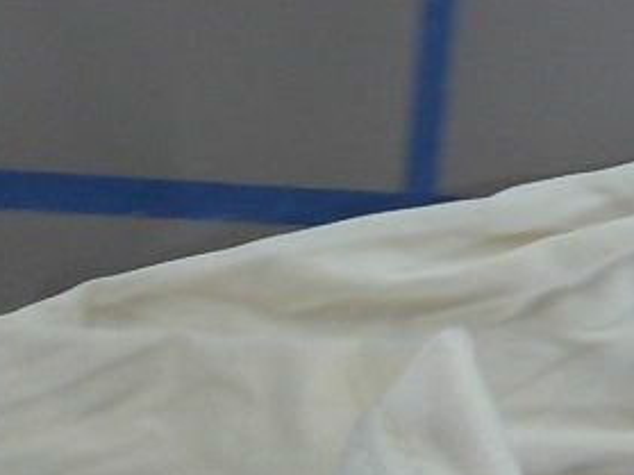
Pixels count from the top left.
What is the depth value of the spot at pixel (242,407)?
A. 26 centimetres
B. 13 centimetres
A

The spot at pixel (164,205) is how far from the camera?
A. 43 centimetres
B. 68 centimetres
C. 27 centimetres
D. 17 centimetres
C

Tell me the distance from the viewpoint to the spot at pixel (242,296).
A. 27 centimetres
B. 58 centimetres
A

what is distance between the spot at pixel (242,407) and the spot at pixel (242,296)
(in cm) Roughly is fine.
3 centimetres.

